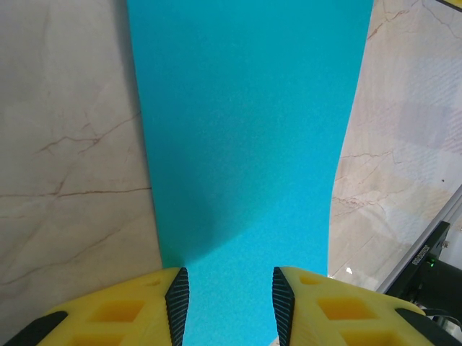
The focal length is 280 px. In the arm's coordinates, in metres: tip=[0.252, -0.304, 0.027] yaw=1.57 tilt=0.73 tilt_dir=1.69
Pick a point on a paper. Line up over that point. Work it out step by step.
Paper: at (245, 130)
Spot straight below the gripper: (209, 265)
Error right in the picture: about 0.016 m
Error up in the picture: about 0.046 m
Picture right, in the arm's axes = (cos(yaw), sin(yaw)) = (cos(1.57), sin(1.57)) = (0.001, 1.000)
Picture up, in the arm's axes = (-sin(yaw), cos(yaw)) = (-1.000, 0.001)
Move = error right * picture right + error up * picture up = 0.016 * (0.001, 1.000) + 0.046 * (-1.000, 0.001) = (-0.046, 0.016) m
Target = tip + move = (0.252, -0.304) + (-0.046, 0.016) = (0.206, -0.288) m
Distance to move = sqrt((-0.046)^2 + 0.016^2) = 0.049 m
Lined up before the move (within 0.02 m)? 0.049 >= 0.02, so no
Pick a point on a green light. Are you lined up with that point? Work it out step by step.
Green light: at (432, 264)
Spot straight below the gripper: (209, 265)
Error right in the picture: about 0.332 m
Error up in the picture: about -0.171 m
Picture right, in the arm's axes = (cos(yaw), sin(yaw)) = (cos(1.57), sin(1.57)) = (0.001, 1.000)
Picture up, in the arm's axes = (-sin(yaw), cos(yaw)) = (-1.000, 0.001)
Move = error right * picture right + error up * picture up = 0.332 * (0.001, 1.000) + (-0.171) * (-1.000, 0.001) = (0.171, 0.332) m
Target = tip + move = (0.252, -0.304) + (0.171, 0.332) = (0.423, 0.028) m
Distance to move = sqrt(0.171^2 + 0.332^2) = 0.373 m
Lined up (within 0.02 m)? 0.373 >= 0.02, so no
